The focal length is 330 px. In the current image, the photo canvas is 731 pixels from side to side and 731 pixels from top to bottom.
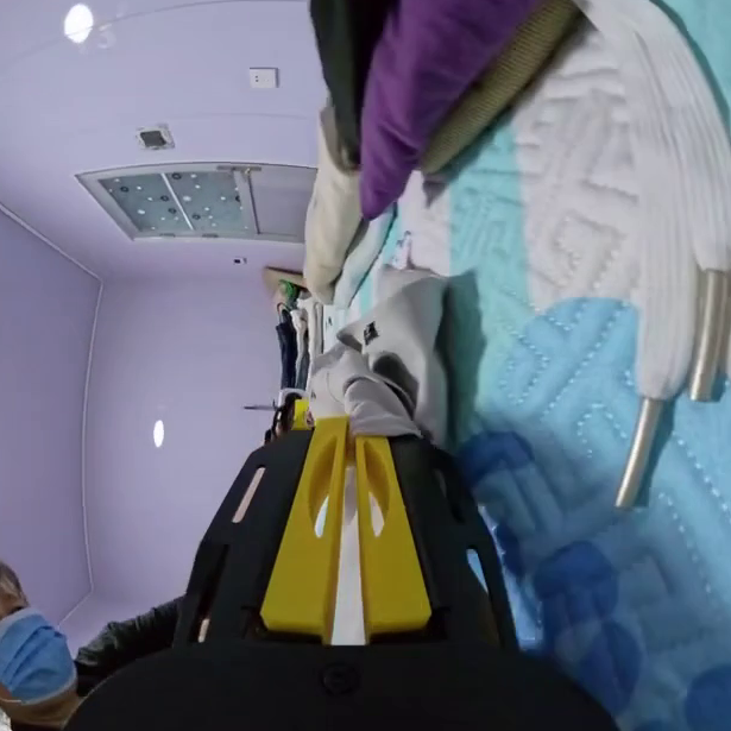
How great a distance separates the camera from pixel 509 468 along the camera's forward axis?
0.121m

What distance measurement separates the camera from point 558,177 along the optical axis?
0.102 meters

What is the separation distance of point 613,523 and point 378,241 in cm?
32.6

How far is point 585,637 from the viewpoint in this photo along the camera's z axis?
2.51 inches

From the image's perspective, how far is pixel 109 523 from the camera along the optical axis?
2.704 meters

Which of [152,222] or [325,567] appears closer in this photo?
[325,567]

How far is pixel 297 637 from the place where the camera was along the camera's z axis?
0.049 meters

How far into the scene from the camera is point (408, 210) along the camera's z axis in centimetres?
26.2

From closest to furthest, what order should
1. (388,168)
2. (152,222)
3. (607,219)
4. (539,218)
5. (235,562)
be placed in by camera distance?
(235,562) → (607,219) → (539,218) → (388,168) → (152,222)

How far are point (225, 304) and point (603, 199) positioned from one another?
3.614 meters

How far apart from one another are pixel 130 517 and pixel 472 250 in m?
4.025

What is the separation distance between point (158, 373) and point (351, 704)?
369.7 centimetres

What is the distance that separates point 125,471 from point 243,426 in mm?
1416

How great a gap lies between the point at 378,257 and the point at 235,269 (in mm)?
3052

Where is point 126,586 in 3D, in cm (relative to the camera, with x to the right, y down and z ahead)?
(-275.0, 240.5, 262.5)

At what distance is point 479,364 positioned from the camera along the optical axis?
15.2 cm

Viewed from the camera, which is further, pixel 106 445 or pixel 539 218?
pixel 106 445

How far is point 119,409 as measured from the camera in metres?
2.906

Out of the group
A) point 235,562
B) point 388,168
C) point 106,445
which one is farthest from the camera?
point 106,445

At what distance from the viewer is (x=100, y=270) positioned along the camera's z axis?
2.755 m

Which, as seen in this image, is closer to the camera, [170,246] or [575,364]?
[575,364]

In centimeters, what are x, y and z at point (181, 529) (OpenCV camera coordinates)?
(-196.9, 167.7, 291.1)

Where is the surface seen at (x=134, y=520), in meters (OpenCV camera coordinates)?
(-2.495, 1.568, 2.791)
